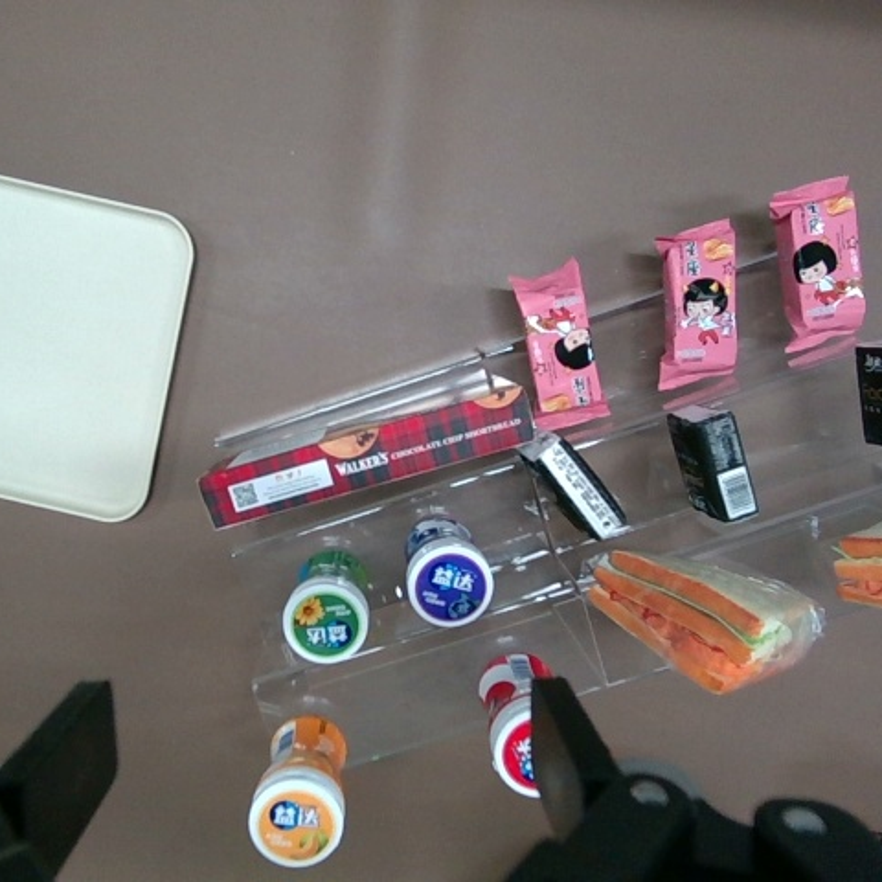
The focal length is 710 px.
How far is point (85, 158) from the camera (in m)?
0.58
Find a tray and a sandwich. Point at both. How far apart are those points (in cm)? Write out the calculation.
Tray: pixel (0, 313), depth ≈ 59.8 cm
Sandwich: pixel (726, 629), depth ≈ 37.4 cm
Gap in the image plane ≈ 54.6 cm
Depth gap = 59.8 − 37.4 = 22.4 cm
Straight-line distance = √(gap in the image plane² + depth gap²) = √(54.6² + 22.4²) = 59.0 cm
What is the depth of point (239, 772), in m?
0.65
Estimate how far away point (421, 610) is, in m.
0.45
